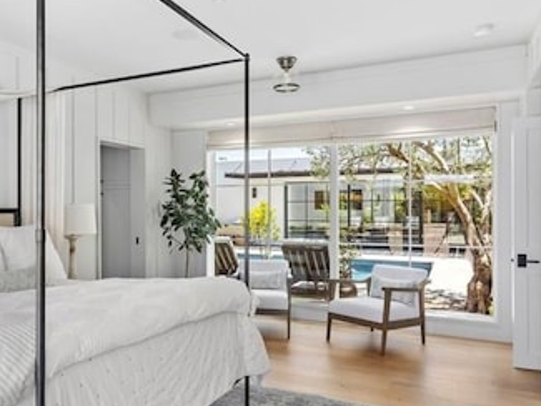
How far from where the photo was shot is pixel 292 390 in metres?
3.75

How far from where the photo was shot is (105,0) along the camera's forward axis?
11.1 ft

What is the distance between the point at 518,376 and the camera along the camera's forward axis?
14.2ft

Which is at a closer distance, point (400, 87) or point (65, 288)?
point (65, 288)

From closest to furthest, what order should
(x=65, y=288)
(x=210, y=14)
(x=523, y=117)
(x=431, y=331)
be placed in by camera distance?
(x=65, y=288) < (x=210, y=14) < (x=523, y=117) < (x=431, y=331)

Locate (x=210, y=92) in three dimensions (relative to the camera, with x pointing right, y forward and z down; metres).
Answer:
(-0.69, 5.84, -1.24)

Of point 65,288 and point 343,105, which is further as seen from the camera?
point 343,105

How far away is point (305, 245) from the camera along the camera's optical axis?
19.0 ft

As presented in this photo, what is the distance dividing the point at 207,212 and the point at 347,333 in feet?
6.80

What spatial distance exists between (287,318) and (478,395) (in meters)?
2.05

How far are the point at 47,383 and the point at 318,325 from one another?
4.34 m

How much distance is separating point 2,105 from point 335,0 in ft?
8.70

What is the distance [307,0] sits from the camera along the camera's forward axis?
3.55 meters

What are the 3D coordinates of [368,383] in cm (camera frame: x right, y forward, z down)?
(71, 397, 134)

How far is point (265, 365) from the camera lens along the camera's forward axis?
11.0 ft

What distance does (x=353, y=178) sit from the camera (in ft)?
20.0

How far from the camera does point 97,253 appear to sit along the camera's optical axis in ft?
16.3

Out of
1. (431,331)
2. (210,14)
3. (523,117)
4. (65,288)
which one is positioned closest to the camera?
(65,288)

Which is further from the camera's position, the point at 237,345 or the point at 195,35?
the point at 195,35

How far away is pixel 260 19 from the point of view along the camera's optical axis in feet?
12.6

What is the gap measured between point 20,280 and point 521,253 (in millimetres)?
3797

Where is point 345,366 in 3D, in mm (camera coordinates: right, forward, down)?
(589, 4350, 1340)

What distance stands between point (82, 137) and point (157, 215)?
1.54m
